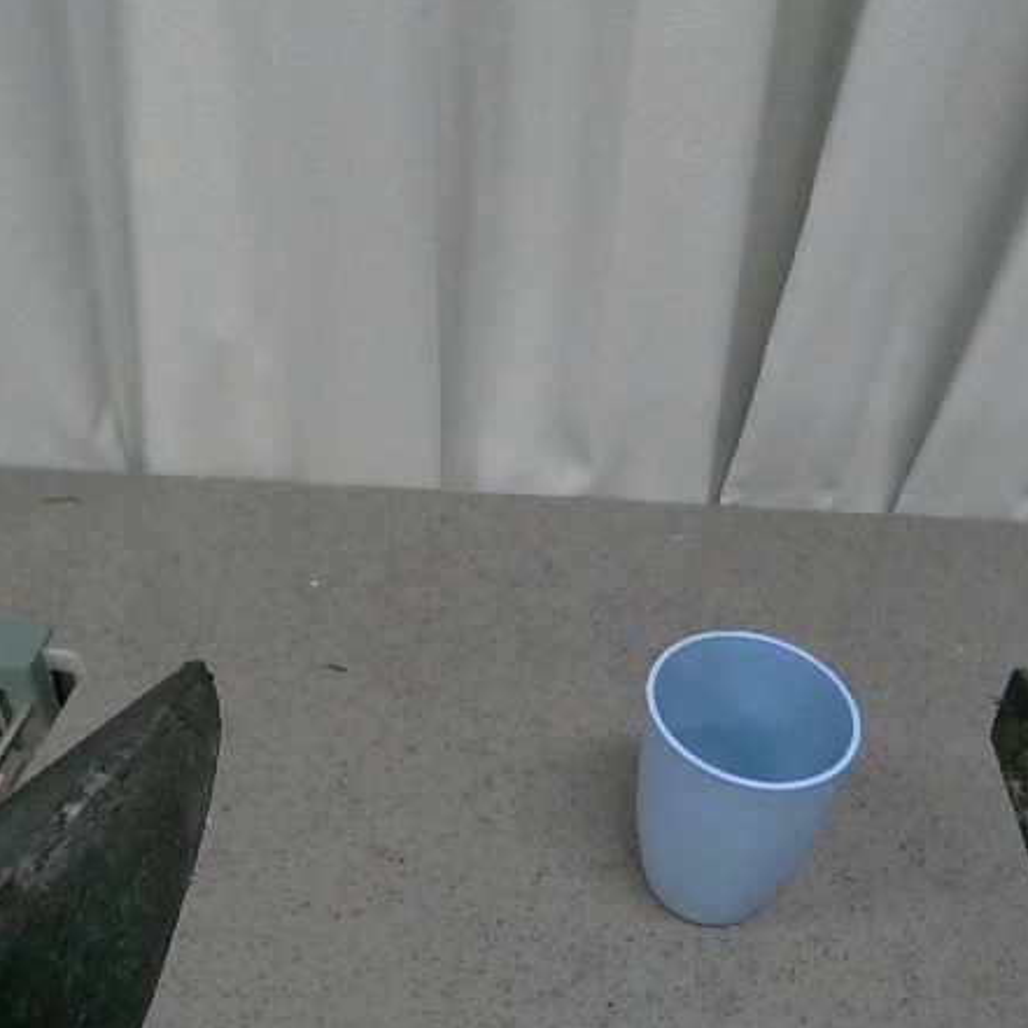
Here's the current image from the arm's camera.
What's the real length of the blue cup at (751, 740), longest dimension? Reply in plain English.
=> I make the blue cup at (751, 740) about 0.117 m.
